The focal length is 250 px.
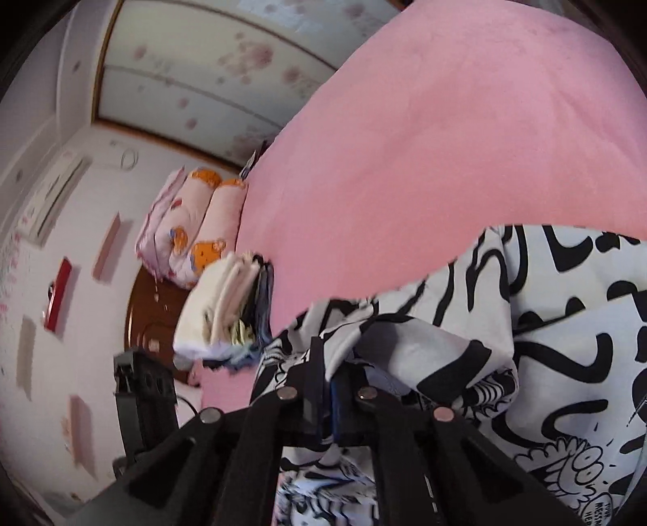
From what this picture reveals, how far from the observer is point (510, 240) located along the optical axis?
0.196m

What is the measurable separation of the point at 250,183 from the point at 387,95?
3.876ft

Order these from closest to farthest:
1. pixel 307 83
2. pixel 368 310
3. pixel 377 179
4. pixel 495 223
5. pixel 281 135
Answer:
pixel 495 223, pixel 368 310, pixel 377 179, pixel 281 135, pixel 307 83

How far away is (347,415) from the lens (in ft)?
0.257

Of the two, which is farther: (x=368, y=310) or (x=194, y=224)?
(x=194, y=224)

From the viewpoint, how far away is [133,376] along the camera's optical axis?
0.156m

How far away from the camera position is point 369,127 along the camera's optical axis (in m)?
0.523

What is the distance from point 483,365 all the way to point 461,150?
12.10 inches

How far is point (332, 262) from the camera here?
19.03 inches

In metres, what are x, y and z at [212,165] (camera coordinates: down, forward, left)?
(-1.170, 2.224, 1.165)

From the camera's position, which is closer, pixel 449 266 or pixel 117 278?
pixel 449 266

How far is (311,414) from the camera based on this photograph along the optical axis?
0.080 m

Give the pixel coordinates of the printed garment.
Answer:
(566, 324)

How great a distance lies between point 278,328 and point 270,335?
0.154 ft

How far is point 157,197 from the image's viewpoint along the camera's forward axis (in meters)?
1.289

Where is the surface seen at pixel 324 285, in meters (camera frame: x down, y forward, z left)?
(0.015, 0.482, 0.001)

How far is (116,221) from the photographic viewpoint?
1406 millimetres

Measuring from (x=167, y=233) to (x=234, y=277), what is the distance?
899 millimetres
